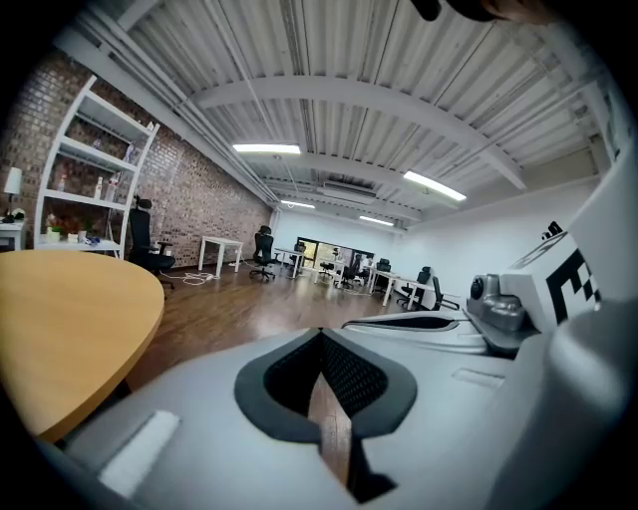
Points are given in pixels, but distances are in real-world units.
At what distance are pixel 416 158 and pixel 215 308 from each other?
3.899 meters

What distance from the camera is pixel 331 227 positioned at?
5.470m

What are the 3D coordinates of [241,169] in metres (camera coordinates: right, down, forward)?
(-1.857, -2.097, 3.208)

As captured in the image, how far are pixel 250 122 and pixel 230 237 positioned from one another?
295.7cm

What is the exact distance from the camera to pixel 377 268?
15.312 feet

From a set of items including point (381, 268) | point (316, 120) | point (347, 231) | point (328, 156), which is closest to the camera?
point (316, 120)

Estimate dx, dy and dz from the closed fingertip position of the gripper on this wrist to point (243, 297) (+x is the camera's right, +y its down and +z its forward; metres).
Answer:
(-1.166, 0.624, 2.090)

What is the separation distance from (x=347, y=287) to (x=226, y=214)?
13.399 ft

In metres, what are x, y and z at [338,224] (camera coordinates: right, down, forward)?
(0.781, -1.105, 5.438)

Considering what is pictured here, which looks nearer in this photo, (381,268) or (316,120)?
(316,120)

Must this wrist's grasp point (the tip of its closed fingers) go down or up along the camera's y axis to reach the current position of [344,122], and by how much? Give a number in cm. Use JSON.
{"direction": "up", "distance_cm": 207.5}

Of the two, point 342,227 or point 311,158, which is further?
point 342,227

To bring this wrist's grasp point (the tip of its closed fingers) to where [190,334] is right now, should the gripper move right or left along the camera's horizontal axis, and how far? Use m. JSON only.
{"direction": "left", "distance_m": 1.146}

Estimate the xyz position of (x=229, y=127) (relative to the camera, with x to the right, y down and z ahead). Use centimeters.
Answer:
(-169.6, -248.8, 215.7)

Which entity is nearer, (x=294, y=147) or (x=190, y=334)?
(x=190, y=334)

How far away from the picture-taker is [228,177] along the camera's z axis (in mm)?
3221

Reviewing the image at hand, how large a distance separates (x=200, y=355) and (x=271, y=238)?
2.764 m

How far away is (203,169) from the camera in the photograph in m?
2.387

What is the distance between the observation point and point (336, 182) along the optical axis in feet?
11.887

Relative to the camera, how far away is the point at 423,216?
406.4 centimetres

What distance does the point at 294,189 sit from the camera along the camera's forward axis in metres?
4.474

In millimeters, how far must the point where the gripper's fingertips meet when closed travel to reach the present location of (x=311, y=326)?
1951

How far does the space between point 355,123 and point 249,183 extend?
3510 mm

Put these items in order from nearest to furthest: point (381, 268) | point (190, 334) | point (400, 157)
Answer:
point (190, 334)
point (400, 157)
point (381, 268)

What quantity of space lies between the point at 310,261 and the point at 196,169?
4577 millimetres

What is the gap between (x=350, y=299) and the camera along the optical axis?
345.9 centimetres

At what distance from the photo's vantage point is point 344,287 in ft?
15.006
